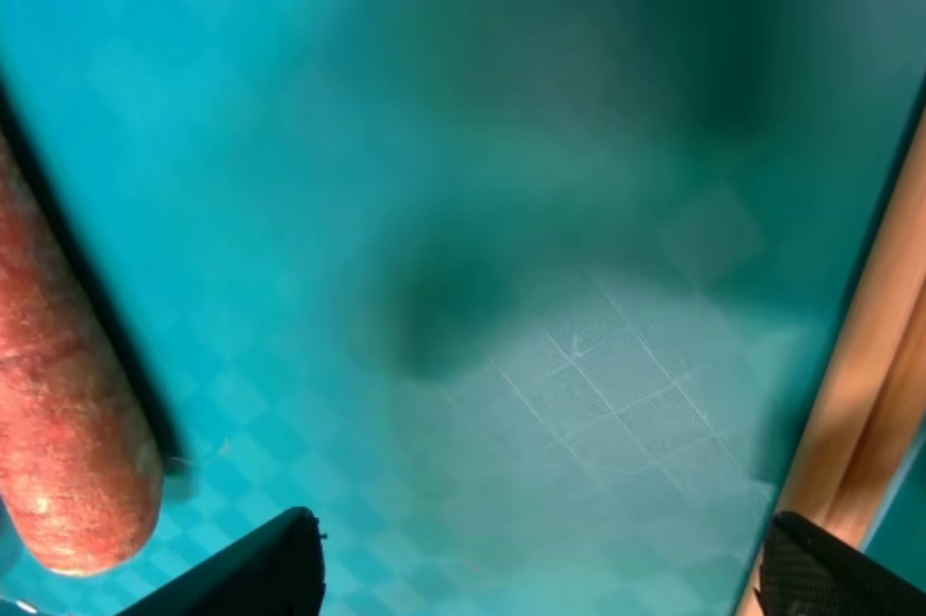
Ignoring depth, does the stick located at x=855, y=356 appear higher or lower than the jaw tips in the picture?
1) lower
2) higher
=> 2
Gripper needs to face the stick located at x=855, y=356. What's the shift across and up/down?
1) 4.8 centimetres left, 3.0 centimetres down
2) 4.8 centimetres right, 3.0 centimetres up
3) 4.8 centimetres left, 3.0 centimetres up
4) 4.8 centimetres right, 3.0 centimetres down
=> 2
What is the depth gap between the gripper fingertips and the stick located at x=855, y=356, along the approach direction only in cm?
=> 0.7 centimetres.
